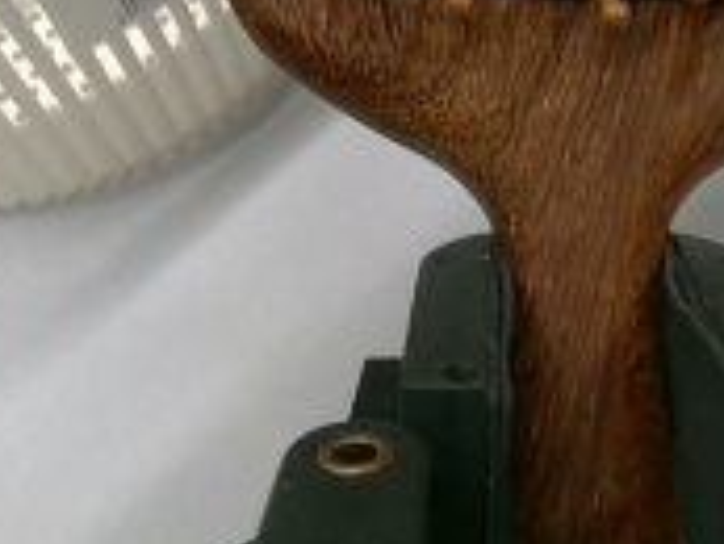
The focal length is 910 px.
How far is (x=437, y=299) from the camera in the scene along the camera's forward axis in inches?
3.40

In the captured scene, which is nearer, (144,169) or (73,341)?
(73,341)

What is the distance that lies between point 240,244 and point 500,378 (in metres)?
0.158

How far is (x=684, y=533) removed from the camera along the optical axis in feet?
0.268

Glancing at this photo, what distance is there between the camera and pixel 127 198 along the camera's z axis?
24.3 centimetres

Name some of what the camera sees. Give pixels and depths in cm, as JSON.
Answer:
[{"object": "hairbrush", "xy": [587, 10], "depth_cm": 8.4}, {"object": "brown handle", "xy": [596, 449], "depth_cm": 8.3}]

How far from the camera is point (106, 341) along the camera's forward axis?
219 millimetres

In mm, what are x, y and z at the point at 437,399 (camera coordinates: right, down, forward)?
(6, 10, 72)

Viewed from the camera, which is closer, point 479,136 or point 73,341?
point 479,136

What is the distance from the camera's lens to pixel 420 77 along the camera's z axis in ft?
0.282

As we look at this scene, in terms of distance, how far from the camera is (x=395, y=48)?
86 mm

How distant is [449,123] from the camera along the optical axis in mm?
86

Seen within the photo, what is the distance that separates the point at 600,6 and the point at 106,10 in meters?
0.150

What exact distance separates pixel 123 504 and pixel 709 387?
5.82 inches

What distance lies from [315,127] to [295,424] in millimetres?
85

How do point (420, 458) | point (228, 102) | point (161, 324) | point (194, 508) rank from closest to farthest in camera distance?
point (420, 458), point (194, 508), point (161, 324), point (228, 102)

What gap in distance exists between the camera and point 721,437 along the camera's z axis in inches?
2.85

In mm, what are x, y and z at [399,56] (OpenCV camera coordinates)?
(4, -20, 86)
